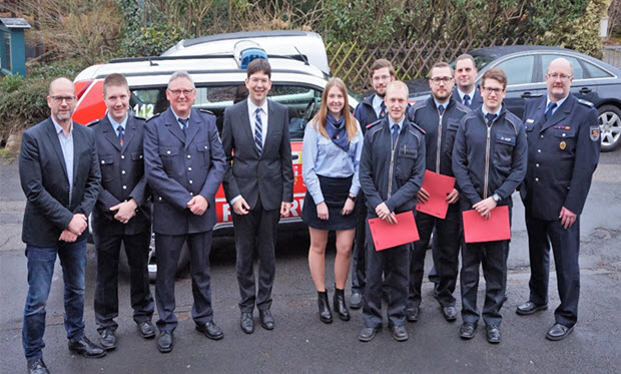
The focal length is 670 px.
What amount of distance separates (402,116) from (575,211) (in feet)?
4.90

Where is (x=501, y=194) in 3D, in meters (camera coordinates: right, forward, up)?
(1.41, 4.95, -0.05)

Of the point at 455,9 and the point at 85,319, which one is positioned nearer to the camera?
the point at 85,319

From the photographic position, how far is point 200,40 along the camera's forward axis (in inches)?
388

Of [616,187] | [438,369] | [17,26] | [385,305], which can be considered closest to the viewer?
[438,369]

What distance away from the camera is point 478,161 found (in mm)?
4992

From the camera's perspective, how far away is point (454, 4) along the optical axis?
45.5 ft

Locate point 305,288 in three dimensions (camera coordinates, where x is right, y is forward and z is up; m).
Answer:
(-0.04, 6.18, -0.93)

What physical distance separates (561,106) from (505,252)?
3.92ft

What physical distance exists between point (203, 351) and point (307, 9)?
12399mm

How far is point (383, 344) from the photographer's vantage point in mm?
5074

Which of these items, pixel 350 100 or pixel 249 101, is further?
pixel 350 100

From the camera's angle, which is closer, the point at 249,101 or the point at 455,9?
the point at 249,101

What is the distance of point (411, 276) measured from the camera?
18.1ft

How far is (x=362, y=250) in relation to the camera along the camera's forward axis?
5.75 metres

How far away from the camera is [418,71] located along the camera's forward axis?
13.8m

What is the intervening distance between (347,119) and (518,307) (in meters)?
2.15

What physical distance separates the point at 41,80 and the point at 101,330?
8.65 meters

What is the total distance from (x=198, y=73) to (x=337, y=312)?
2518 mm

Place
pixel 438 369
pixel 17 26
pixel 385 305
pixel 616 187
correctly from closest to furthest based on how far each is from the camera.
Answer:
pixel 438 369
pixel 385 305
pixel 616 187
pixel 17 26

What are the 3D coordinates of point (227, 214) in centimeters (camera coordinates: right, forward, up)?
(-78, 633, -26)

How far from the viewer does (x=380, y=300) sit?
5215 millimetres

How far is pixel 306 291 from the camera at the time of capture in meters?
6.11
